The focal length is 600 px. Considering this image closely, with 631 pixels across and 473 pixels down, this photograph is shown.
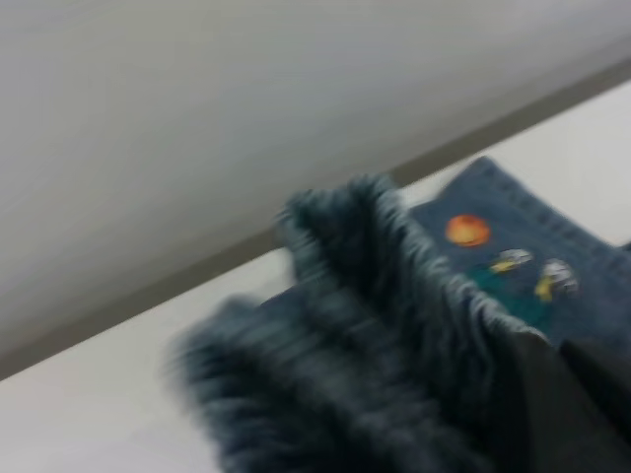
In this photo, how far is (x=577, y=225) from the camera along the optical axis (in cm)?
44.7

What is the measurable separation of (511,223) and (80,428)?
0.333 m

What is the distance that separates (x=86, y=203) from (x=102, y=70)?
10.6 centimetres

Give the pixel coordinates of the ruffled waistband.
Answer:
(393, 257)

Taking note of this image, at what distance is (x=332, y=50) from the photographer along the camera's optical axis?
409 mm

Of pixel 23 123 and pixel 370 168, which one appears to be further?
pixel 370 168

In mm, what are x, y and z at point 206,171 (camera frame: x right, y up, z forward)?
(-84, 52, 441)

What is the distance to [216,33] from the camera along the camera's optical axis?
355mm

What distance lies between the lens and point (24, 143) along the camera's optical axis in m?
0.352

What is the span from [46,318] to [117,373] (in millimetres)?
108

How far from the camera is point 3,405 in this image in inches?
15.86

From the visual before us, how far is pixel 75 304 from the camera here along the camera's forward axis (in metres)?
0.483

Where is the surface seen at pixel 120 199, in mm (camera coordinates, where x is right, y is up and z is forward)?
(-140, 31, 422)

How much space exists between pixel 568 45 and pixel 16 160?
0.451 m

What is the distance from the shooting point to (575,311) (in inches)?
15.94

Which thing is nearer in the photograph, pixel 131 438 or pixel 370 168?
pixel 131 438

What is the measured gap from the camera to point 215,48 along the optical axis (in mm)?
363
